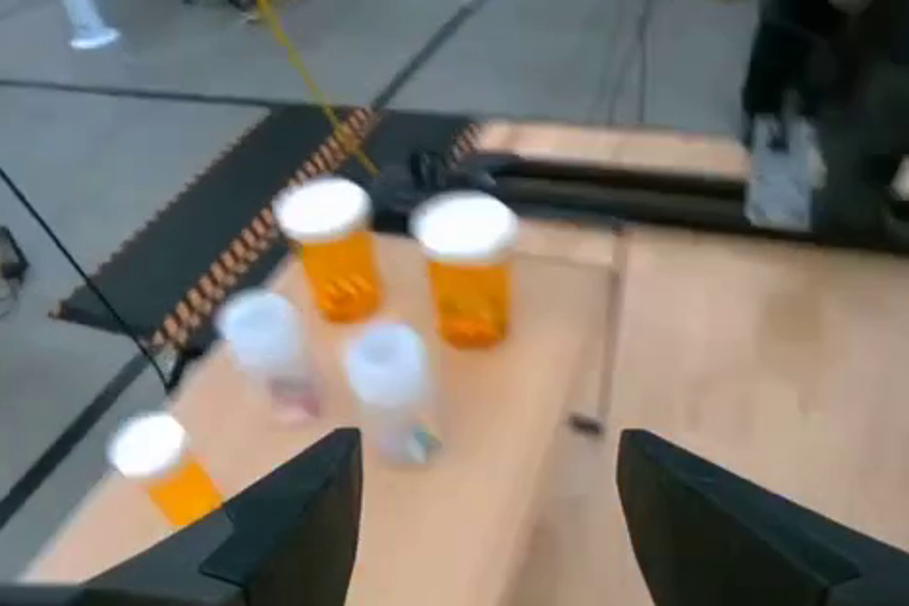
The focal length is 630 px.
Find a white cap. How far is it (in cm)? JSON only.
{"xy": [462, 224], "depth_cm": 28.8}
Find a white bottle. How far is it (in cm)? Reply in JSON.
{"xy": [257, 319], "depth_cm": 27.0}
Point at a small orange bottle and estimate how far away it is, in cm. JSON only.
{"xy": [321, 209], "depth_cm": 31.4}
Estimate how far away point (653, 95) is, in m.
2.49
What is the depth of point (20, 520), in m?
1.47
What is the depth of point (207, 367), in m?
0.34
